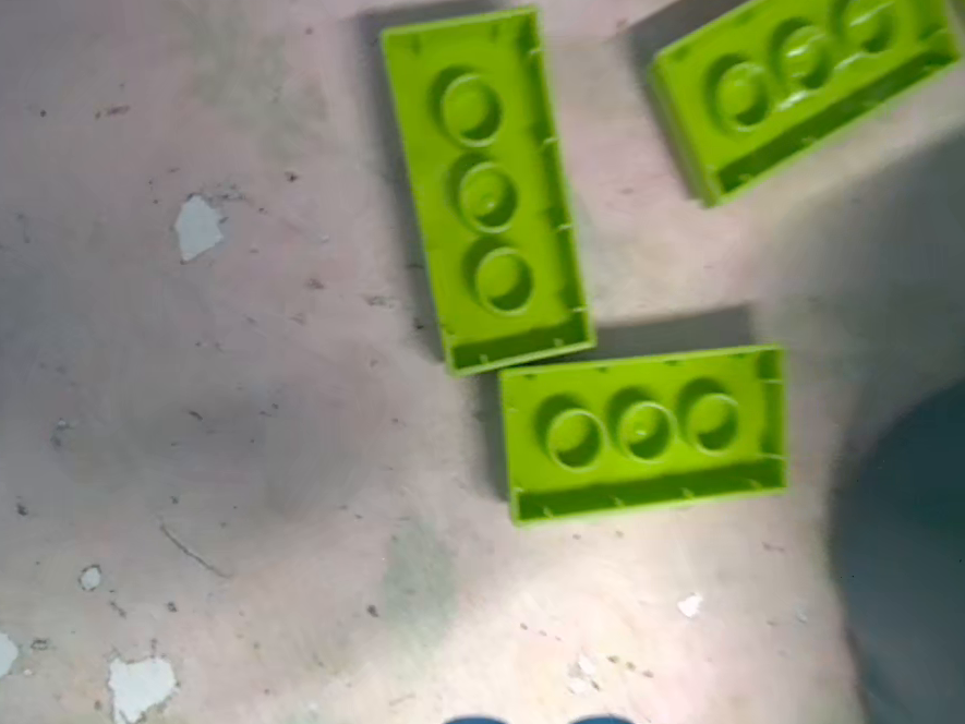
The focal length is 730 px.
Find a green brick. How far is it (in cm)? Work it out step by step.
Pixel: (466, 65)
Endpoints: (416, 204), (565, 177)
Size in the image = sqrt((565 - 416)^2 + (204 - 177)^2) = 151 px
Actual size ≈ 3.1 cm
Depth = focal length * actual size / size in the image = 730 * 3.1 / 151 = 15.0 cm
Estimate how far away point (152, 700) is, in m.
0.16
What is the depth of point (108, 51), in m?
0.14
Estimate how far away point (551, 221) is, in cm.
15.4
